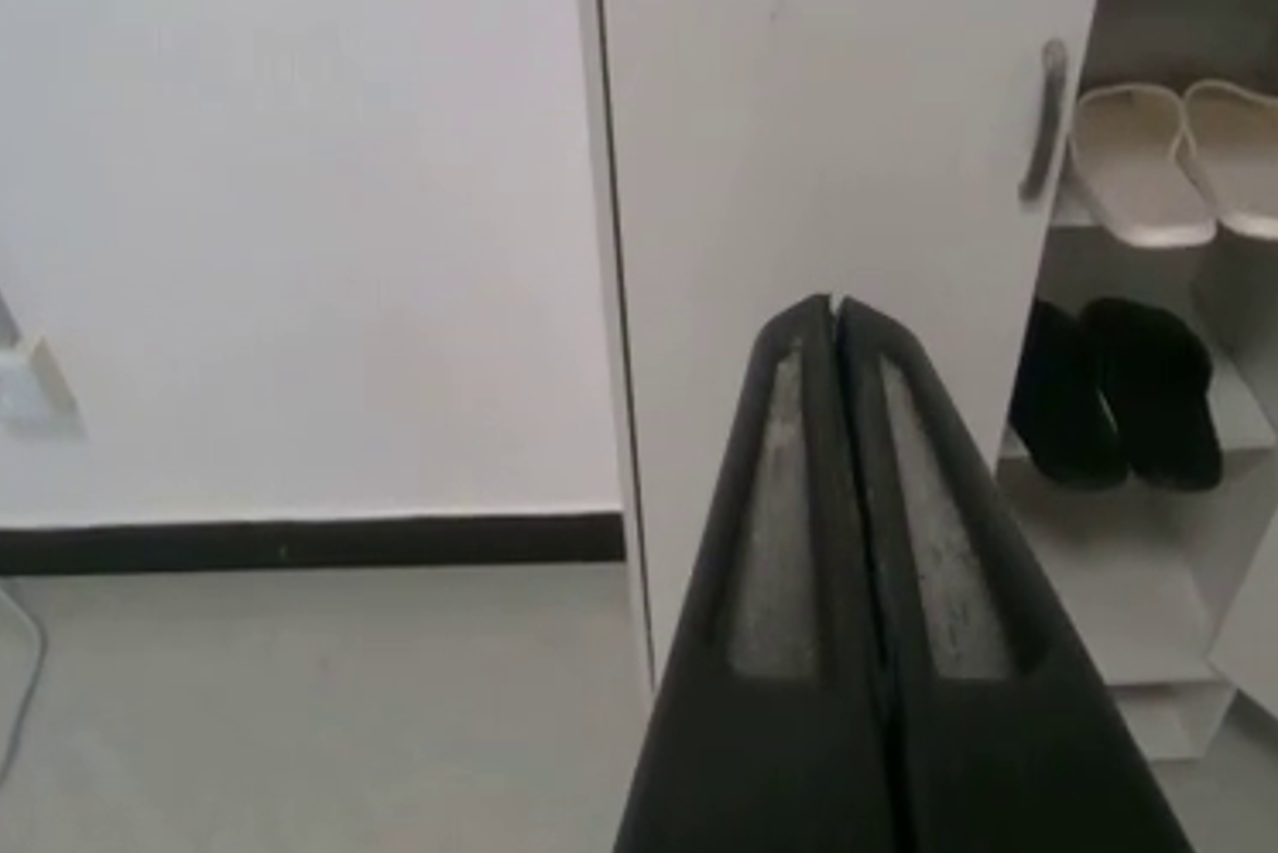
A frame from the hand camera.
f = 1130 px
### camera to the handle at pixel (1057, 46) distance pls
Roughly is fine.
Approximately 59 centimeters.

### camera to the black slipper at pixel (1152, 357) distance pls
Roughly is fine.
Approximately 94 centimeters.

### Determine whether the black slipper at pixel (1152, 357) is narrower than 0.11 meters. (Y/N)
Y

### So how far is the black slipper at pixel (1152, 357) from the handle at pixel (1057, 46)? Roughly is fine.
The distance is about 42 centimeters.

